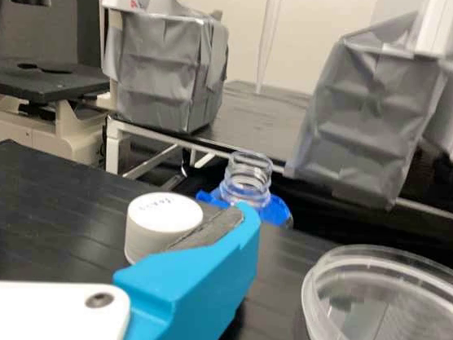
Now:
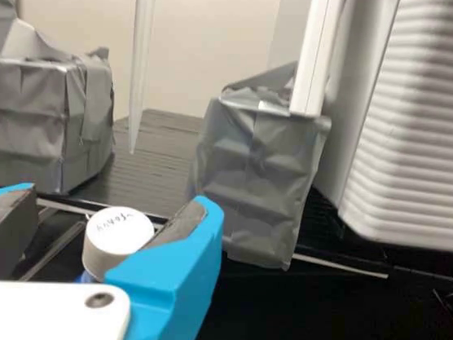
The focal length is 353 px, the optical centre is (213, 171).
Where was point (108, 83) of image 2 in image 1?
[225, 41]
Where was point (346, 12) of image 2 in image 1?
out of view
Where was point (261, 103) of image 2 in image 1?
[384, 45]
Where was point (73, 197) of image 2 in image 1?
[195, 136]
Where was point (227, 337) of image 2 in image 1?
hidden
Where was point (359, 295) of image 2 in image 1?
[448, 265]
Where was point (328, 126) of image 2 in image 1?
[451, 68]
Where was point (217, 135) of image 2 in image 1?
[337, 77]
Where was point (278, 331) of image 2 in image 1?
hidden
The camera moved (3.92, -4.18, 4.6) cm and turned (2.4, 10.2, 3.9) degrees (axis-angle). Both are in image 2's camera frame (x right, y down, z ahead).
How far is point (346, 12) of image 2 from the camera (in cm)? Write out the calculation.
Match in image 1: out of view, so can't triangulate
Depth ~ 30.3 cm
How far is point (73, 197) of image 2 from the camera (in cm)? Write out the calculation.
Match in image 1: (195, 136)
Lens distortion: small
Corrected for the turn = (195, 136) rotated by (-2.4, -10.2, -3.9) degrees = (129, 154)
Parallax in x = 129 - 73 = 56 px
Pixels from centre = 129 - 213 = -84 px
Depth = (focal length * move right - pixels from centre * move ahead) / parallax = (353 * 3.92 - (-84) * 4.6) / 56 = (1383.76 - (-386.4)) / 56 = 1770.16 / 56 = 31.6 cm
